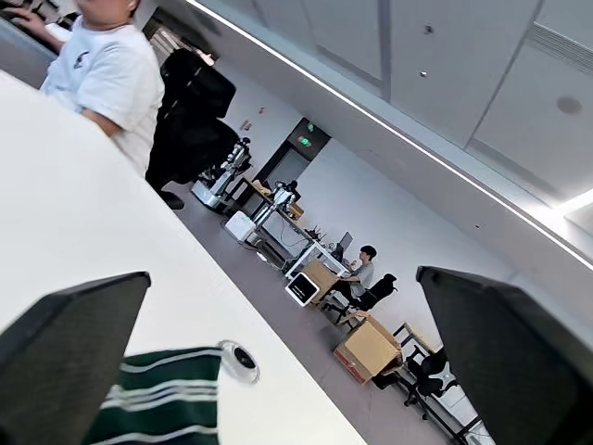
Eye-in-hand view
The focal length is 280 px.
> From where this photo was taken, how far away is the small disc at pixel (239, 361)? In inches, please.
Approx. 12.9 inches
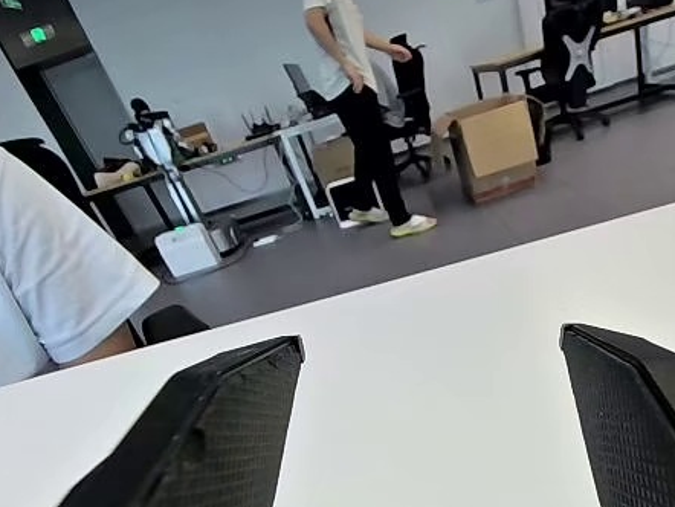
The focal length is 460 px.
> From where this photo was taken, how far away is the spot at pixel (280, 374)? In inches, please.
Approx. 3.7 inches
